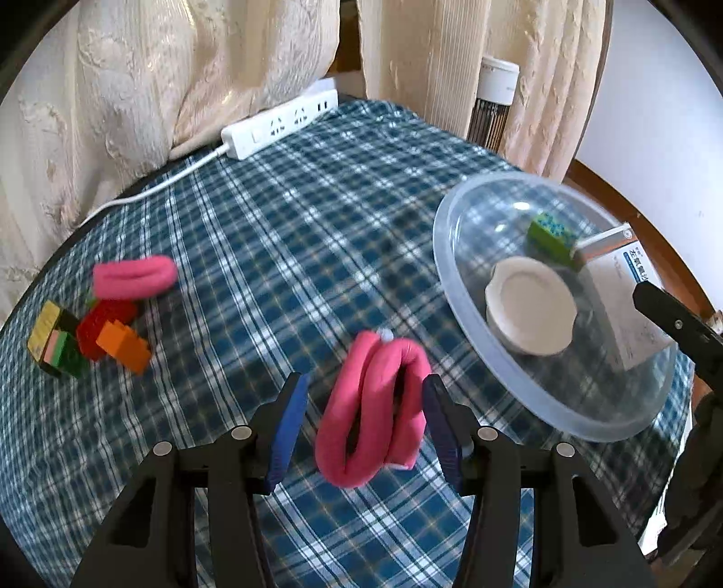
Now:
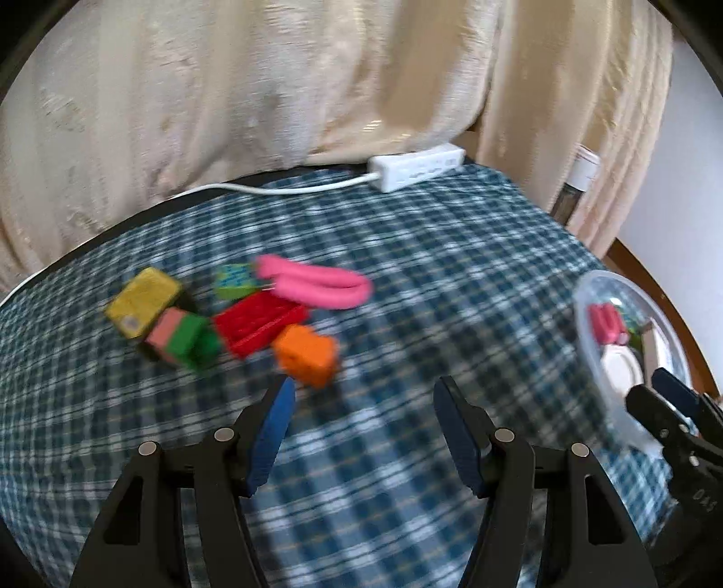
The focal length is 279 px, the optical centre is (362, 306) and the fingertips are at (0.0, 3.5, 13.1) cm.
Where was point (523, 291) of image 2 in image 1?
[375, 222]
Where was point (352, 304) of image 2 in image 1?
[155, 289]
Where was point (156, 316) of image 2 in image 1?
[47, 340]
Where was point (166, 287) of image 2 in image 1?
[54, 314]
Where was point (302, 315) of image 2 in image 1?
[129, 309]
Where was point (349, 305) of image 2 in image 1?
[153, 289]
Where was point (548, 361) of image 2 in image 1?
[405, 305]
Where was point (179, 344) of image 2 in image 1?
[55, 359]
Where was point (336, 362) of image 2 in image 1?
[151, 348]
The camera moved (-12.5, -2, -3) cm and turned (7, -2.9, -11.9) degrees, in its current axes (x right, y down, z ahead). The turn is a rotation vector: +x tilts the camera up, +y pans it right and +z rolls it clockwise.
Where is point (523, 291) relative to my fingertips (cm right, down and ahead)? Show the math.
Match in image 1: (375, 222)
Lens distortion: too large to triangulate
Depth by eye: about 24.0 cm
Right of the camera: about 15.7 cm
Down from the camera: about -1.4 cm
From the fingertips = (right, down, depth) - fingertips = (15.7, -1.4, 24.0) - (0.0, 3.5, 13.1) = (15.7, -4.9, 10.9) cm
Between the fingers? no
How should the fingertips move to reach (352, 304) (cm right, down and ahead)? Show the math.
Match in image 1: (155, 289)
Lens distortion: too large to triangulate
Depth by eye: about 19.7 cm
Right of the camera = (x - centre x) * depth / focal length = (352 - 362) * 19.7 / 279 = -0.7 cm
Down from the camera = (y - centre y) * depth / focal length = (304 - 306) * 19.7 / 279 = -0.1 cm
From the fingertips = (right, down, depth) - fingertips = (-0.7, -0.1, 19.7) - (0.0, 3.5, 13.1) = (-0.7, -3.6, 6.6) cm
Between the fingers? no
